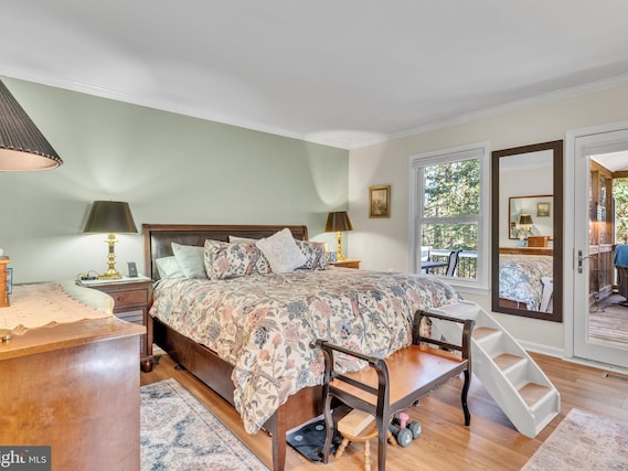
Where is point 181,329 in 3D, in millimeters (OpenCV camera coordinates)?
(-1010, 718, 2812)

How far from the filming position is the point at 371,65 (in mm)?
2929

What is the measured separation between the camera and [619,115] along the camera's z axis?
305cm

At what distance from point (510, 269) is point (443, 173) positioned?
4.63 feet

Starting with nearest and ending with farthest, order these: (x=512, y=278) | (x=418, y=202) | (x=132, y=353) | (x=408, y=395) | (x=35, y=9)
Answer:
1. (x=132, y=353)
2. (x=408, y=395)
3. (x=35, y=9)
4. (x=512, y=278)
5. (x=418, y=202)

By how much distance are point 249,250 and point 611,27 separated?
3.25m

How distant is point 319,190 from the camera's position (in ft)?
17.1

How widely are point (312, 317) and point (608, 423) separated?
80.6 inches

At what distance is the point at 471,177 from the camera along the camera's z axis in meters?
4.15

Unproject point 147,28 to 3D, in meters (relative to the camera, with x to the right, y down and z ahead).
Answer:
(-1.10, -1.38, 2.45)

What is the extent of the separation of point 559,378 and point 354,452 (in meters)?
2.03

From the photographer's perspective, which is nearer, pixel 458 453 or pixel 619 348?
pixel 458 453

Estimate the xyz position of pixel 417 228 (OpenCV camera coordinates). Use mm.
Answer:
(1377, -88, 4731)

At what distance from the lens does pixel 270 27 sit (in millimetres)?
2411

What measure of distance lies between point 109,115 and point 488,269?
4.17 meters

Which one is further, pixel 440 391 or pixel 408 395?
pixel 440 391

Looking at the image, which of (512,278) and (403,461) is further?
(512,278)

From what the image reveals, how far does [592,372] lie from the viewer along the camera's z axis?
307 centimetres

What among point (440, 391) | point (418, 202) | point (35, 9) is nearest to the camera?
point (35, 9)

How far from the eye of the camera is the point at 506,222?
12.5 feet

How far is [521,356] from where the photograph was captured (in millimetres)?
2570

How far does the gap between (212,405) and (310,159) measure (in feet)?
11.3

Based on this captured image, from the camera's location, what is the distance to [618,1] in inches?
81.4
